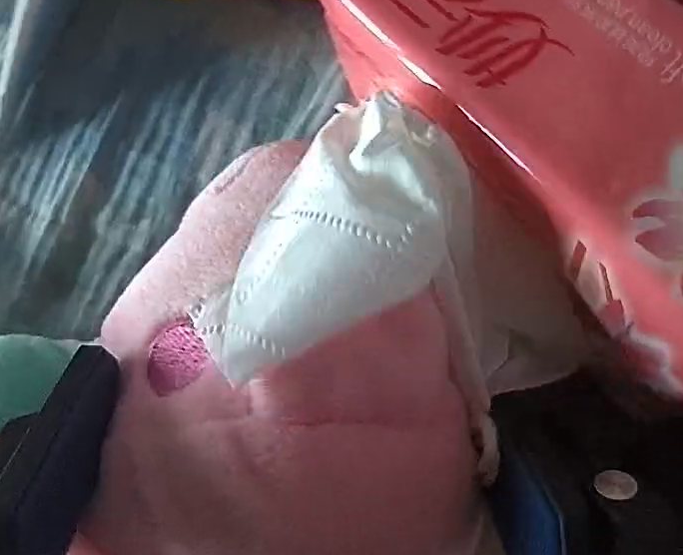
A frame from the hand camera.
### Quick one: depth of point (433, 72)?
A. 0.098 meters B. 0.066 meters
A. 0.098 meters

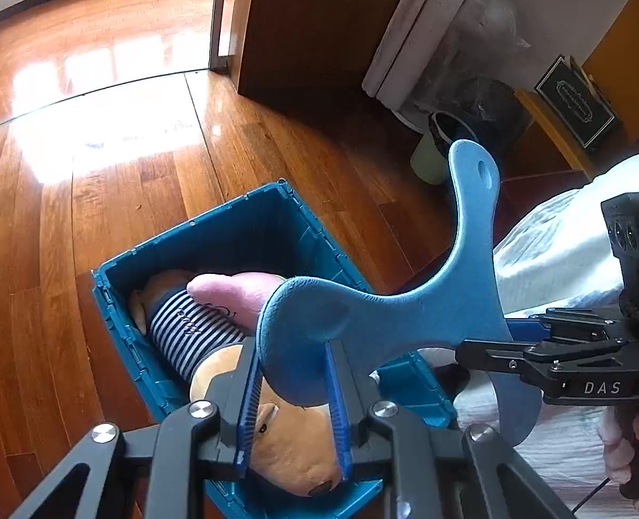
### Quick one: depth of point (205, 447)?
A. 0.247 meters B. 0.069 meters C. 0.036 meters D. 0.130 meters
B. 0.069 meters

